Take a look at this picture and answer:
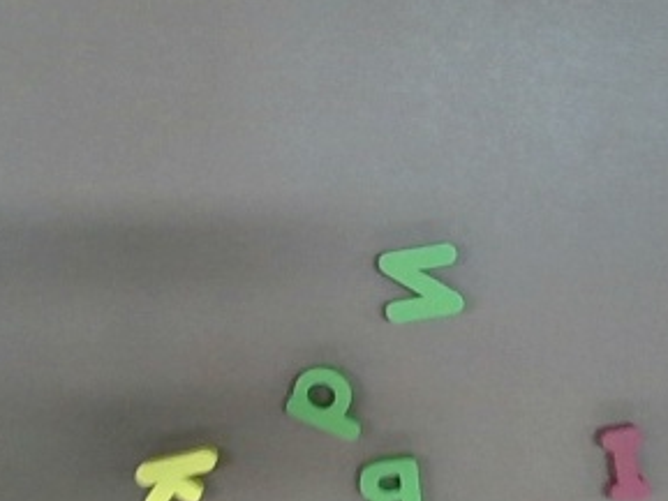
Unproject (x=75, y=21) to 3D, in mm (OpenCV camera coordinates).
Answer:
(-103, -92, 360)

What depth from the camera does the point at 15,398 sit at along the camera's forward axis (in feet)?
1.240

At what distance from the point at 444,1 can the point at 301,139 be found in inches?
3.14

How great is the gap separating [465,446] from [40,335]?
0.604 ft

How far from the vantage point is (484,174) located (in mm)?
364

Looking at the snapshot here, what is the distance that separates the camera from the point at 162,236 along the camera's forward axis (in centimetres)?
36.9

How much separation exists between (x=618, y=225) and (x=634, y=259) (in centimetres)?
1.6

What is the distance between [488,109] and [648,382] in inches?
5.24

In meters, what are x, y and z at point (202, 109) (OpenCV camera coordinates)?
(-0.053, -0.057, 0.364)

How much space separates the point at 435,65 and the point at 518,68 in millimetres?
34

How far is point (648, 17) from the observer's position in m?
0.355

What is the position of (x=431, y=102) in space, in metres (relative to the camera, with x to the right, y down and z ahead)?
(0.039, -0.060, 0.362)

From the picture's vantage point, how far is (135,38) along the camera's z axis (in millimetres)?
361

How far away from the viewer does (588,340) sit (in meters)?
0.371

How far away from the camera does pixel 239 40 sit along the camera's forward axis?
360mm

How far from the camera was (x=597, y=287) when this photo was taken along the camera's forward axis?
369mm

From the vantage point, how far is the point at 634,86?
1.177ft

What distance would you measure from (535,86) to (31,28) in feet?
0.668
